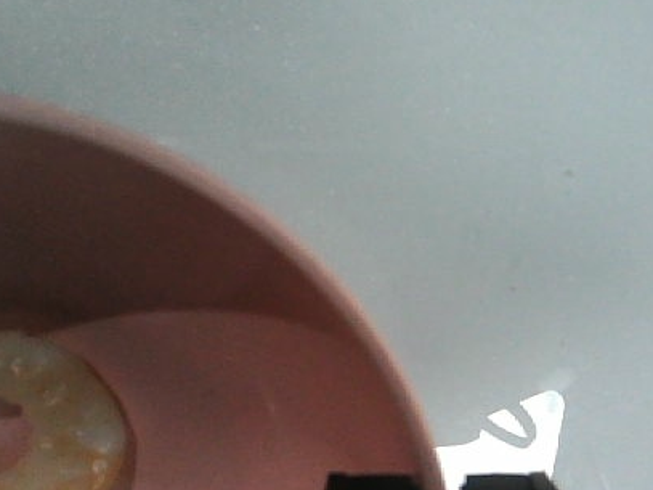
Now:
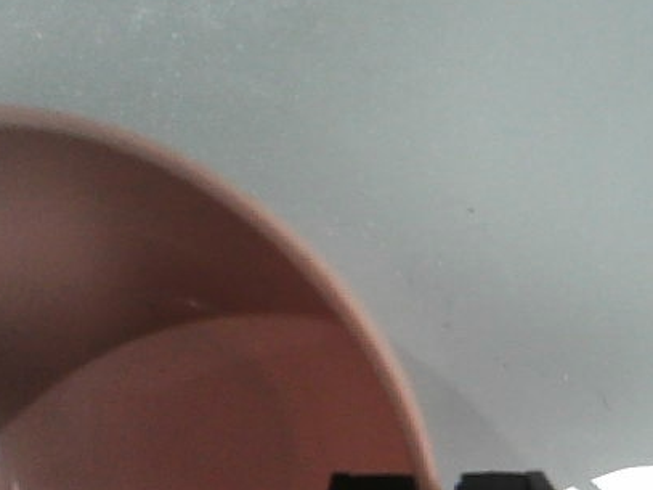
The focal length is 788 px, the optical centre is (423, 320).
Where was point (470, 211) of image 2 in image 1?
[561, 175]
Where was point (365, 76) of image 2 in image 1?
out of view
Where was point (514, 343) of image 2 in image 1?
[571, 327]
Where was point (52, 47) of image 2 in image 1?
out of view
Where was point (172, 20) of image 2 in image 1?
out of view
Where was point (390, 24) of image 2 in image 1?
out of view
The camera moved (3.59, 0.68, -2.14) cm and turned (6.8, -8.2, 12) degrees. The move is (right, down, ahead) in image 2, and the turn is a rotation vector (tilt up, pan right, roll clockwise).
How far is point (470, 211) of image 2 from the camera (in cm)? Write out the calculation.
In image 1: (561, 175)
Lens distortion: small
Corrected for the turn = (561, 175) rotated by (-6.8, 8.2, -12) degrees = (652, 229)
Shift in x = 652 - 470 = 182 px
Pixels from centre = 652 - 423 = 229 px
Depth = (focal length * move right - pixels from centre * move ahead) / shift = (788 * 3.59 - 229 * (-2.14)) / 182 = (2828.92 - (-490.06)) / 182 = 3318.98 / 182 = 18.2 cm
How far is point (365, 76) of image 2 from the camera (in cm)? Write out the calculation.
In image 1: out of view, so can't triangulate
Estimated depth ~ 18.2 cm
